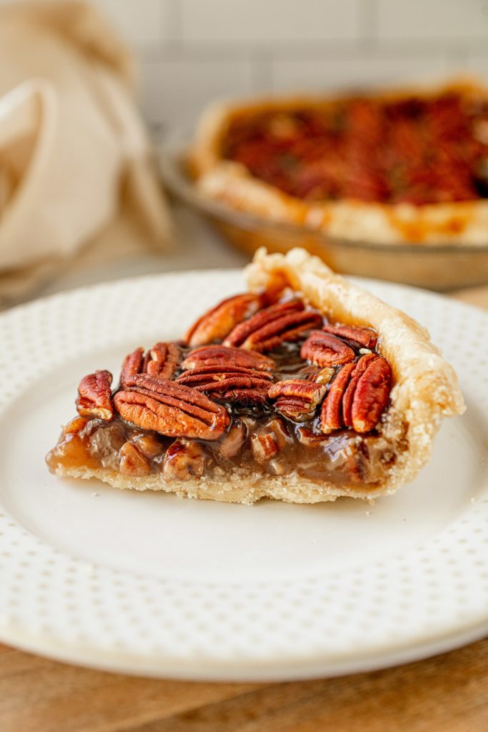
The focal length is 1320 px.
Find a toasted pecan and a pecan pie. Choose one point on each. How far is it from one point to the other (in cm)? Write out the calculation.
Toasted pecan: pixel (96, 396), depth: about 36.8 cm
Pecan pie: pixel (269, 398), depth: about 36.4 cm
Offset across the image: about 4.8 cm
Depth offset = 36.8 - 36.4 = 0.4 cm
Total distance = sqrt(offset across the image^2 + depth offset^2) = sqrt(4.8^2 + 0.4^2) = 4.8 cm
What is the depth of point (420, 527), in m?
0.344
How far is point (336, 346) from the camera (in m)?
0.377
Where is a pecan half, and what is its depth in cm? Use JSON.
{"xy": [171, 408], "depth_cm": 35.9}
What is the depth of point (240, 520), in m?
0.354
